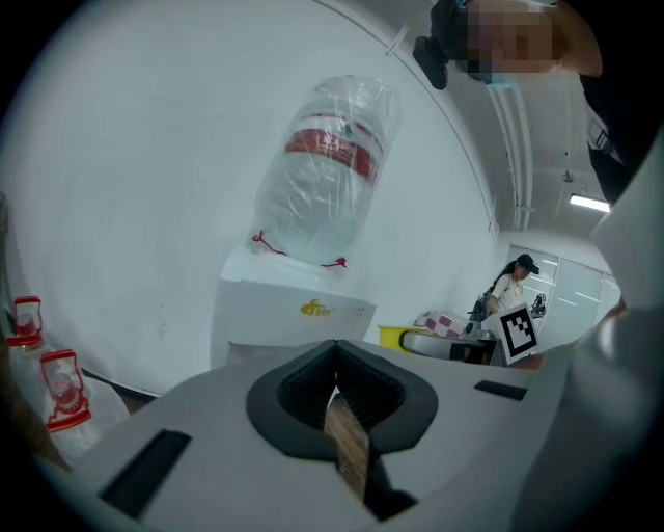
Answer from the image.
I'd like the distance from the camera to the spot at (370, 280). (in inches)
26.3 inches

Give the depth of the spot at (468, 283) relative to the camera. (in inches)
60.0 inches

So how far away from us is the spot at (264, 302) in this picture (inches)?
7.7 inches

How far from the camera would you say the spot at (187, 248) is (inches)?
13.0 inches

Judge whether the spot at (335, 315) lies more than 21 inches away from the camera. Reply YES or NO.
NO

Work out how far the spot at (187, 248) is from the spot at (399, 311). (in inches)
38.7 inches

How far off is the spot at (399, 311) from whoever took this picture (inches)?
33.4 inches

Range to the spot at (429, 177) (inches)?
28.0 inches

